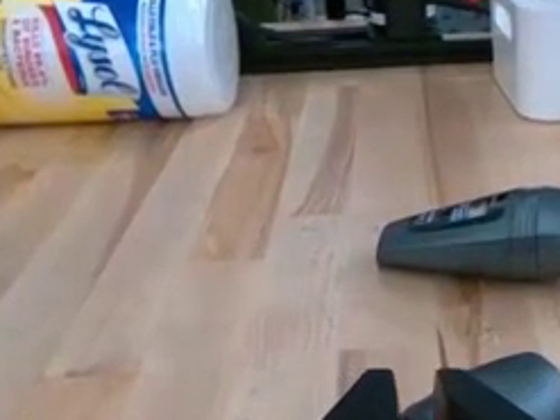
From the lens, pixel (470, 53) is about 65.9 cm away.
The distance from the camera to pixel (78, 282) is 39.9 cm.
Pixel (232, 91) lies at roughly 60.8 cm from the camera.
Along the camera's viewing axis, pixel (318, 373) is 30.8 cm out.
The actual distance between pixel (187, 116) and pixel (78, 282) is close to 22.4 cm.
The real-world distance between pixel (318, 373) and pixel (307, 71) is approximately 42.9 cm.
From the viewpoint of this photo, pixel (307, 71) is 69.0 cm away.
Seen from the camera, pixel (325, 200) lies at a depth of 45.3 cm.
